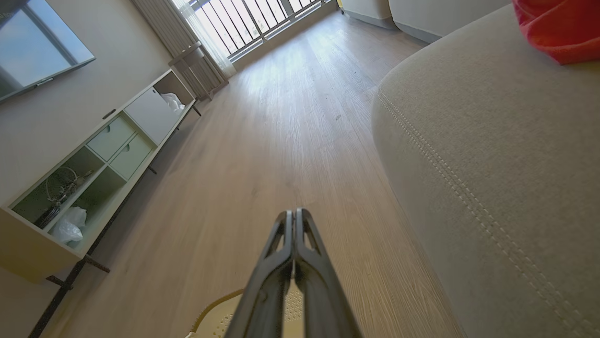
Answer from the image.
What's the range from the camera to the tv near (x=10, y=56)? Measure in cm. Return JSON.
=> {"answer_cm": 135.2}
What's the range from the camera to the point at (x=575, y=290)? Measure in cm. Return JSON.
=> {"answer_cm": 14.4}
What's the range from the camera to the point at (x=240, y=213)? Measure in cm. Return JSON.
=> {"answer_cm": 100.0}
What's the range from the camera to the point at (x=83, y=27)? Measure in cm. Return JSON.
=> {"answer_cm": 201.7}
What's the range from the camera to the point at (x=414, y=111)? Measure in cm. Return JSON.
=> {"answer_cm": 34.4}
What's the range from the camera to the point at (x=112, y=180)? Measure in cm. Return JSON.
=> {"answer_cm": 143.7}
